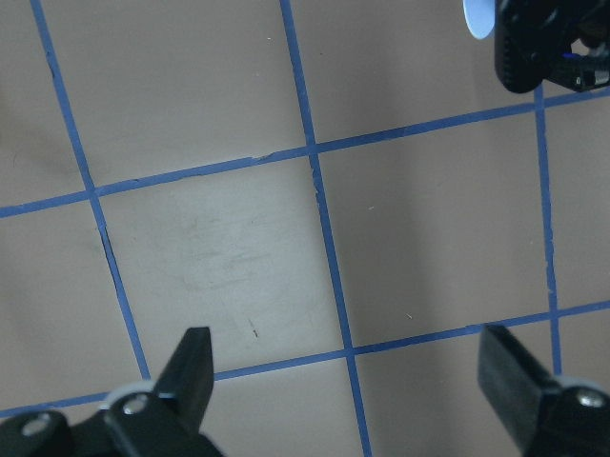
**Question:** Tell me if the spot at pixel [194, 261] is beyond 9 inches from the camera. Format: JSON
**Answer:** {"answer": true}

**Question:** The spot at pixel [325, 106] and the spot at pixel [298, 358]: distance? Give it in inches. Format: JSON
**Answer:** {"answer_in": 11.3}

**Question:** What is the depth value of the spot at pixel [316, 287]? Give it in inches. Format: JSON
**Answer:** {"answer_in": 19.8}

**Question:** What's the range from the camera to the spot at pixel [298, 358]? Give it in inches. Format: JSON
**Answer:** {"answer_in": 20.6}

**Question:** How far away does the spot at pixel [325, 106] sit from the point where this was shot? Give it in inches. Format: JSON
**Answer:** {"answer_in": 18.0}

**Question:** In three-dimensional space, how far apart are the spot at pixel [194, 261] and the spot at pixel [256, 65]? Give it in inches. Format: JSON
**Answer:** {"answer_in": 8.6}

